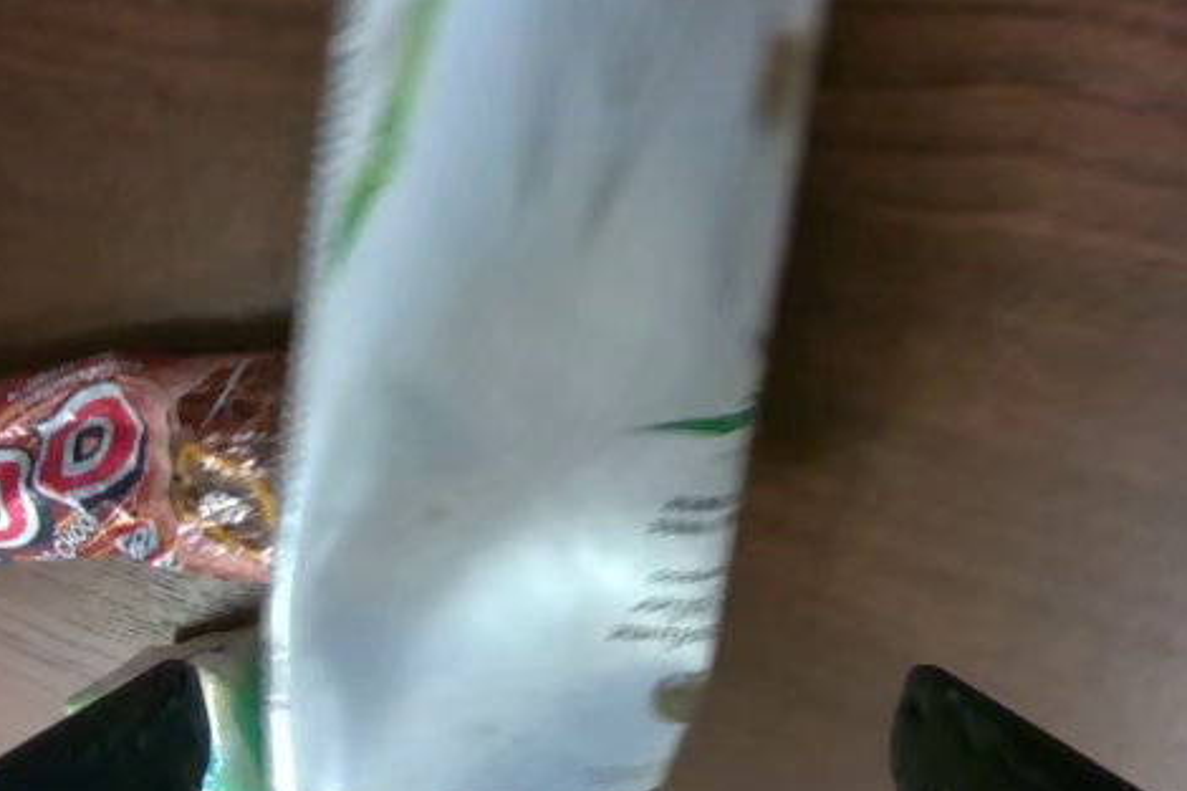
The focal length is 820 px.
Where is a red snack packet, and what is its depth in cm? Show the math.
Position in the image: (102, 458)
Edge pixels: (77, 362), (77, 557)
Size in the image = 557 - 362 = 195 px
Actual size ≈ 4.2 cm
Distance from the camera = focal length × actual size / size in the image = 820 × 4.2 / 195 = 17.7 cm
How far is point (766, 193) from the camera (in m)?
0.094
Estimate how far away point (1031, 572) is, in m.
0.116
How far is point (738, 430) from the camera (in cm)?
10.7
